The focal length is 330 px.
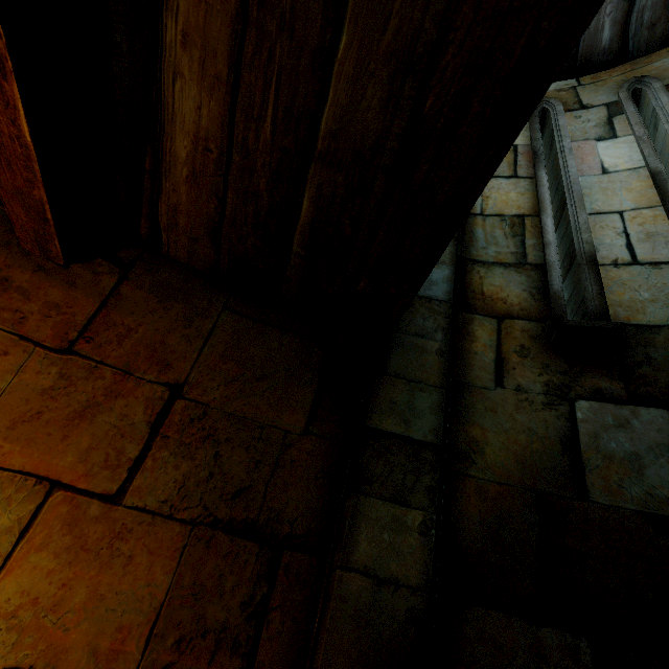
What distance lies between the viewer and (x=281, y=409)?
84.7 inches

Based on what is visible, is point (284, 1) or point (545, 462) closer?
point (284, 1)

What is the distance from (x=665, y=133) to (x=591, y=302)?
235 centimetres

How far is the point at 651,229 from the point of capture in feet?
9.04

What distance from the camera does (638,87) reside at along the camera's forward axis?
12.5 feet

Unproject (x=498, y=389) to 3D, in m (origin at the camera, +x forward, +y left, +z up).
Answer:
(2.32, -1.13, -0.38)

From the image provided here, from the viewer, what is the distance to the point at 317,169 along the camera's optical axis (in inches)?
60.2

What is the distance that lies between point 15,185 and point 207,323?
3.70 feet

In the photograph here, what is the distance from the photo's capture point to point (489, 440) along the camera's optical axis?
84.3 inches

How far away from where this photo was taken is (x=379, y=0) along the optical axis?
1011 mm

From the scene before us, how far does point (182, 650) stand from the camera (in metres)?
1.54

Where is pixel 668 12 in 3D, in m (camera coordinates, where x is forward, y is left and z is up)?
(3.70, -3.69, 3.57)

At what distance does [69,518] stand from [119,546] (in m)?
0.27

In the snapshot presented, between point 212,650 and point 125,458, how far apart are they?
1.01 meters

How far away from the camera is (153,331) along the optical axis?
2.12m

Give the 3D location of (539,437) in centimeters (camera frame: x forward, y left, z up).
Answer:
(211, -130, -65)

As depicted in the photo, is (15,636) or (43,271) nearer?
(15,636)

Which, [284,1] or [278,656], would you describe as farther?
[278,656]

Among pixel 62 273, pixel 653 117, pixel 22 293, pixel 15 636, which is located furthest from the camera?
pixel 653 117

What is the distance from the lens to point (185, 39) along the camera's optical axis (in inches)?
48.0

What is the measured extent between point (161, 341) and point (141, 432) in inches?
22.0

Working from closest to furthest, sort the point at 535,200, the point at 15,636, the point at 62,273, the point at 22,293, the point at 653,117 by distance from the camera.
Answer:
the point at 15,636 < the point at 22,293 < the point at 62,273 < the point at 535,200 < the point at 653,117

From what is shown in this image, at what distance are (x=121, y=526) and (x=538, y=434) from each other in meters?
2.43
